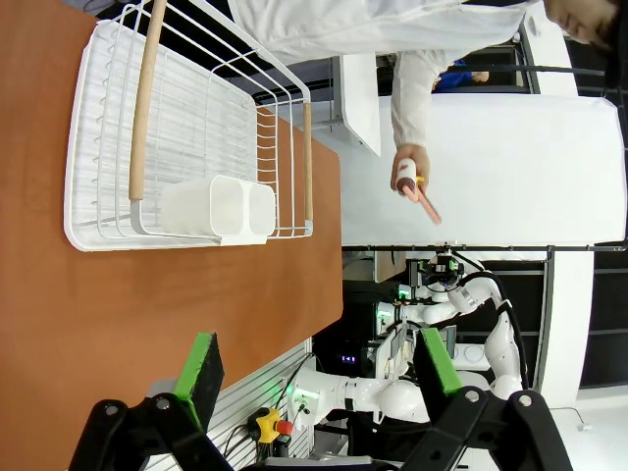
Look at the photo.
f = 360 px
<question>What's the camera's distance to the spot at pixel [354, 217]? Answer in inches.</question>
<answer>Maybe 76.9 inches.</answer>
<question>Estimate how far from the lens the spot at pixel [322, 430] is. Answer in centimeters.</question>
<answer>I'd say 223.1 centimeters.</answer>
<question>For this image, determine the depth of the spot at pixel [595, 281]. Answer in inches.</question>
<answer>I'd say 102.7 inches.</answer>
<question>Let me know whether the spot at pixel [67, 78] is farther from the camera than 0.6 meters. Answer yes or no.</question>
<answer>No.</answer>
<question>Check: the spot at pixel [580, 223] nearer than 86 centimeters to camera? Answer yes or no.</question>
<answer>No.</answer>
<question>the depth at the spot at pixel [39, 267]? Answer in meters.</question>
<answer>About 0.307 meters from the camera.</answer>
